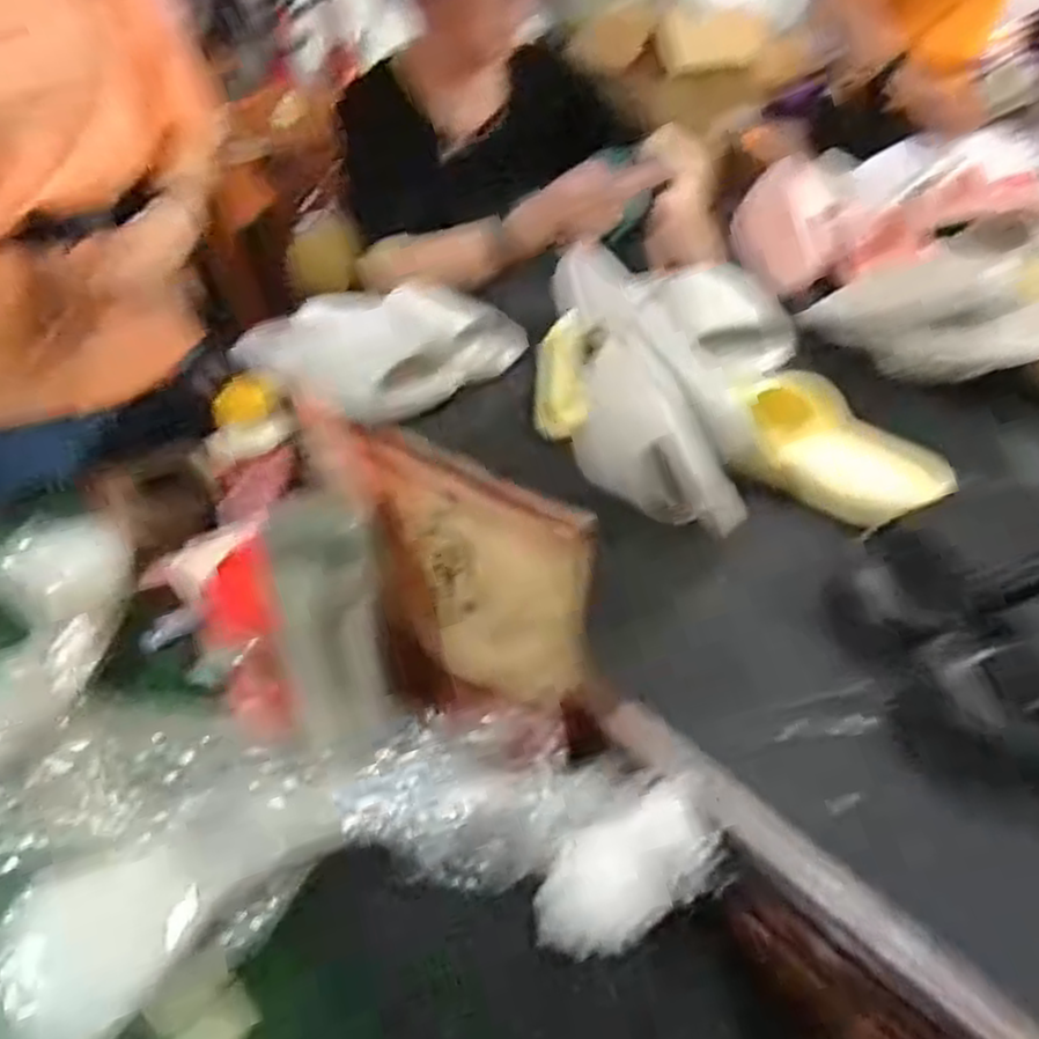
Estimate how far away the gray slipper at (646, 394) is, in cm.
68.6
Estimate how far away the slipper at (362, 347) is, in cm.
88.5
